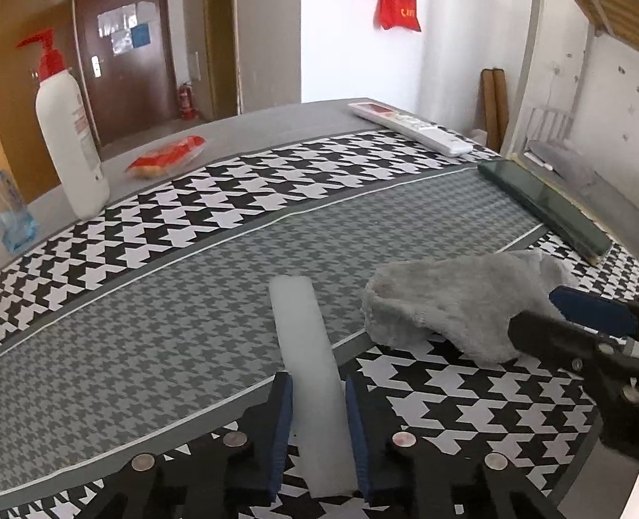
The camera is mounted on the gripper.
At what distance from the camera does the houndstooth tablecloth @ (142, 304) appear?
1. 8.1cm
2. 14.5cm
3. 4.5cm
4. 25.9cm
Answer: 2
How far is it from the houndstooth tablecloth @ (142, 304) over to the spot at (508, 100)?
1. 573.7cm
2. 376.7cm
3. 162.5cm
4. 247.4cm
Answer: 4
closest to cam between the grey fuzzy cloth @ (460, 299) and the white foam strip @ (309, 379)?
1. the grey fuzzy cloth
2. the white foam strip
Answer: 2
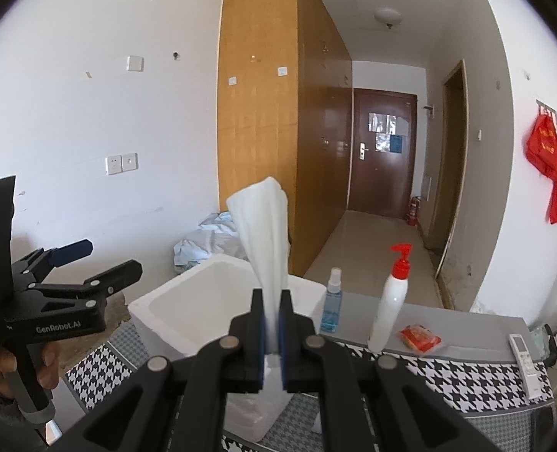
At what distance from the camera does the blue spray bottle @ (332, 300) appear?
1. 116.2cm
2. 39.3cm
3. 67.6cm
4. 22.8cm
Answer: 2
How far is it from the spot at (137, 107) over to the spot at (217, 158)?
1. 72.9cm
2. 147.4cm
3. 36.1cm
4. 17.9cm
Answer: 1
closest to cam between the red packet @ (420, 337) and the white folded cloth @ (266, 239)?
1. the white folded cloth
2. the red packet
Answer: 1
